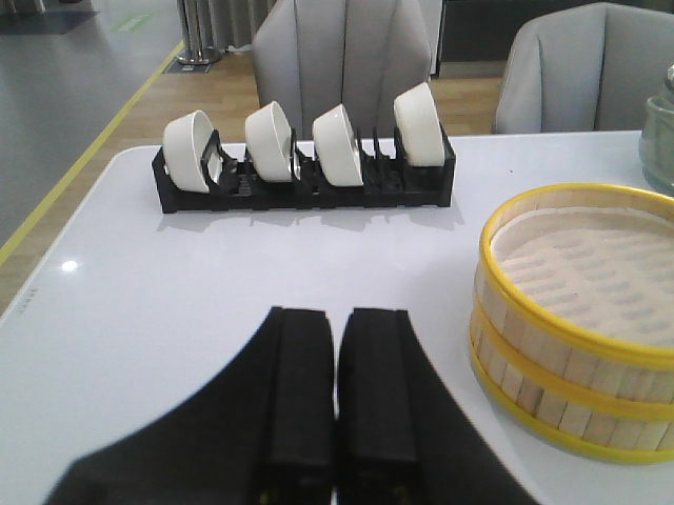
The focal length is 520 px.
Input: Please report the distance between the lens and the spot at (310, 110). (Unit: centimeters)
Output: It's roughly 151.4 centimeters from the lens.
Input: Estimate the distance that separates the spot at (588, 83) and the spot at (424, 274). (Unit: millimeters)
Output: Approximately 678 millimeters.
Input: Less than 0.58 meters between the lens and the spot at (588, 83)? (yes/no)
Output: no
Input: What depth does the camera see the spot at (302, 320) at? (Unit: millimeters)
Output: Somewhere near 110 millimeters.
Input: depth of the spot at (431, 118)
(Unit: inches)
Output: That's 26.1 inches.
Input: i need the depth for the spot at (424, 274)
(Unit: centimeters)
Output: Roughly 60.6 centimeters.
